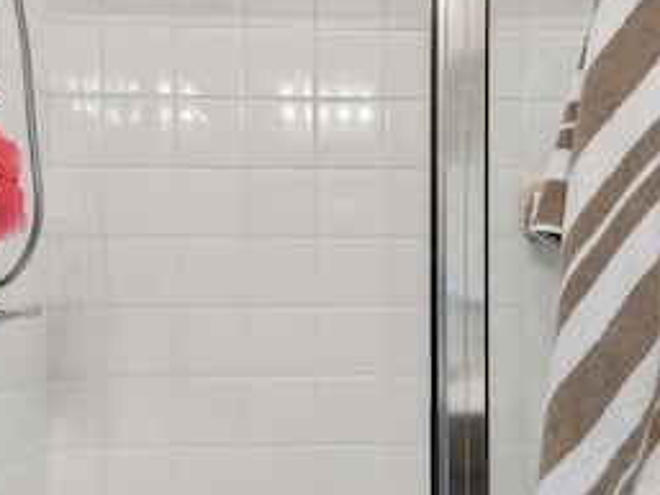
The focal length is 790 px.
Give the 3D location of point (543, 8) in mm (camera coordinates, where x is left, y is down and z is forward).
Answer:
(-211, -232, 784)

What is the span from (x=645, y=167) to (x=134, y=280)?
0.93m

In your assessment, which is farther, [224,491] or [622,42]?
[224,491]

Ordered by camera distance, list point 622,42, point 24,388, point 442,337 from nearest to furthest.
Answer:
point 622,42 < point 442,337 < point 24,388

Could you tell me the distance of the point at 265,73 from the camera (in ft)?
4.37

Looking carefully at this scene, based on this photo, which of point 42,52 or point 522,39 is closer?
point 522,39

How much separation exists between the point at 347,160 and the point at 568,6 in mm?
594

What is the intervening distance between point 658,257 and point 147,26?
3.29 ft

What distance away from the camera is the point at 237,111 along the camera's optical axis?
1.33m

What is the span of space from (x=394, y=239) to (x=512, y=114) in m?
0.57

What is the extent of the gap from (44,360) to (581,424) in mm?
981

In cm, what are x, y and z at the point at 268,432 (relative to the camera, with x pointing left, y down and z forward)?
(10, 31, 130)

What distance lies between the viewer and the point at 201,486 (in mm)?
1296

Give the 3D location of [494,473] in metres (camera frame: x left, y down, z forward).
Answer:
(-0.15, 0.21, 0.71)

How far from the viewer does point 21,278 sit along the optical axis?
4.13ft

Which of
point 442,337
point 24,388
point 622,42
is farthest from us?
point 24,388

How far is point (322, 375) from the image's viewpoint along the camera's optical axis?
1306 millimetres

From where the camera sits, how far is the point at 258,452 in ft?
4.26

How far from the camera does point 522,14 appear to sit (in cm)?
78

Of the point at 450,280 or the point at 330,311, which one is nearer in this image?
the point at 450,280

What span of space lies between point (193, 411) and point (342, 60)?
2.07 ft

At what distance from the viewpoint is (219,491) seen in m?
1.30

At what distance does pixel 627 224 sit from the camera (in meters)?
0.59
